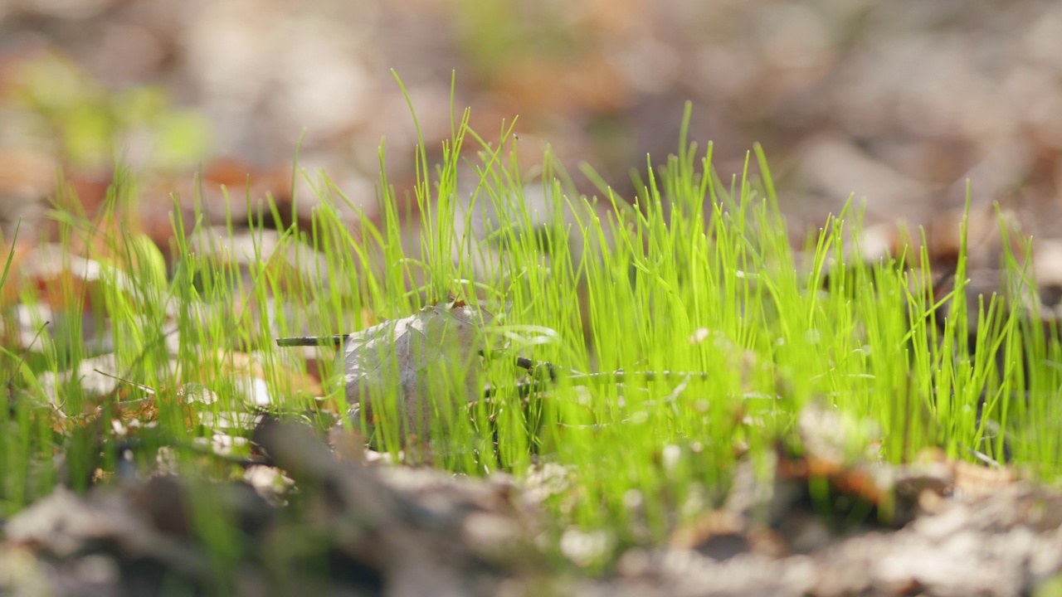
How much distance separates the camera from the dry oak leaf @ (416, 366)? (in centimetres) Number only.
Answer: 40.9
